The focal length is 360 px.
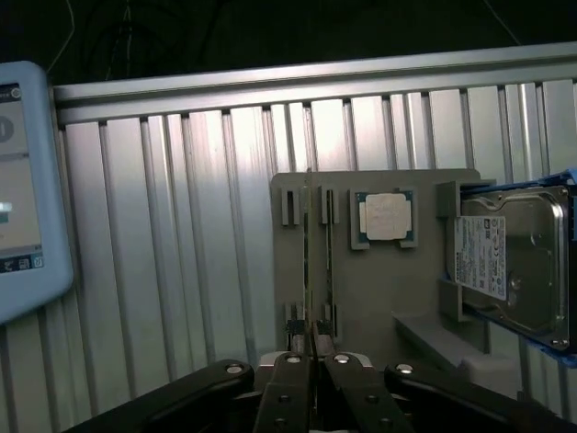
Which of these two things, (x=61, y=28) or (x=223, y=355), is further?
(x=61, y=28)

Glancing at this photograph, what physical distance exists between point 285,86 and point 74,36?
1203mm

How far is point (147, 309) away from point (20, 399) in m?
0.15

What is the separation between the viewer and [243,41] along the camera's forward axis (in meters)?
1.14

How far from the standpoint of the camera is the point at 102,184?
348 mm

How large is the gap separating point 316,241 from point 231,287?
94 millimetres

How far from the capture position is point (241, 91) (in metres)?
0.36

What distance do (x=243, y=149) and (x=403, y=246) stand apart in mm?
181

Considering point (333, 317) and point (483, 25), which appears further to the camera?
point (483, 25)

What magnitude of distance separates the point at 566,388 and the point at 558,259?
0.26m

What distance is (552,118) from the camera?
37.0cm

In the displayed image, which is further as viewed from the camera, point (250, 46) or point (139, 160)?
point (250, 46)

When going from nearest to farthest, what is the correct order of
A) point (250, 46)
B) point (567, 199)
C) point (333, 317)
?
point (567, 199) → point (333, 317) → point (250, 46)

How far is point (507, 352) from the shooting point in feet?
1.21

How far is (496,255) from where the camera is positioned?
0.27 meters

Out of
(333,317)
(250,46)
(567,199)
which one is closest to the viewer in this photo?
(567,199)

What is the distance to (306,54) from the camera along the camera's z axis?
3.755 feet

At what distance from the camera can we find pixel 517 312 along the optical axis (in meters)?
0.25

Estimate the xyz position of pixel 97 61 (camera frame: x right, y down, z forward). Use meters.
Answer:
(-0.637, -0.519, 1.201)

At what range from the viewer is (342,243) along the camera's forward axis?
1.150ft

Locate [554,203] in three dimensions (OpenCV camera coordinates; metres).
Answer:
(0.160, -0.008, 0.216)

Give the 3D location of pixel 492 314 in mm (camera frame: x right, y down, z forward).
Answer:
(159, 77, 280)

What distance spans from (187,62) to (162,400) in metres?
1.24
